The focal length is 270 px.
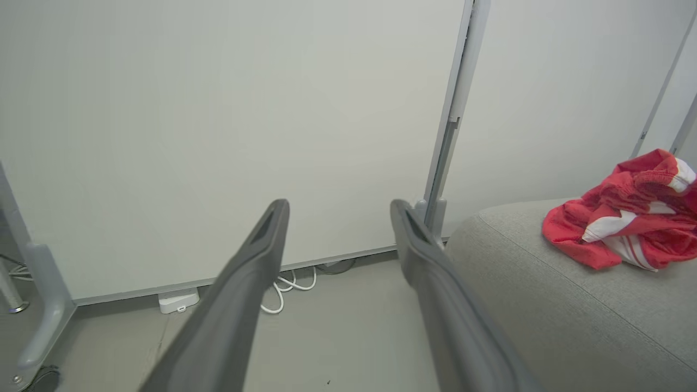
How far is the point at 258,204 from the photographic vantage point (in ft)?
2.14

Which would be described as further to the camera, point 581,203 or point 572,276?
point 581,203

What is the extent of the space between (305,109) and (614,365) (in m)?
0.66

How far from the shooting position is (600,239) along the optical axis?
39.6 cm

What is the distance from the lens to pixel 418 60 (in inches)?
25.61

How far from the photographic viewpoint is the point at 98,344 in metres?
0.57

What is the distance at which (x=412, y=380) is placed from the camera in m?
0.57

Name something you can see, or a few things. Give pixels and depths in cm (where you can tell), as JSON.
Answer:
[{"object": "white partition panel", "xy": [218, 108], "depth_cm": 53.8}, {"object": "seat", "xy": [545, 304], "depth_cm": 40.4}, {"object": "white cable", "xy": [282, 304]}]

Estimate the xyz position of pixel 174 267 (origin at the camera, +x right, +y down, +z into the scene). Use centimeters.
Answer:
(-42.7, 19.4, 63.9)

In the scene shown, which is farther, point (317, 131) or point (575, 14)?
point (575, 14)

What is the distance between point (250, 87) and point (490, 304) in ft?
2.09

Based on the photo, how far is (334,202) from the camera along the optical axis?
730 mm

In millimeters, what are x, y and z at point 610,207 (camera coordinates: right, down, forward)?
(425, 31, 414)

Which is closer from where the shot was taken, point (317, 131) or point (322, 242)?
point (317, 131)

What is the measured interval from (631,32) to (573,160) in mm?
477

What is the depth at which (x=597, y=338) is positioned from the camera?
13.30 inches

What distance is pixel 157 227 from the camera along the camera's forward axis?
58.8 cm

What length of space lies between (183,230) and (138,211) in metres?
0.10
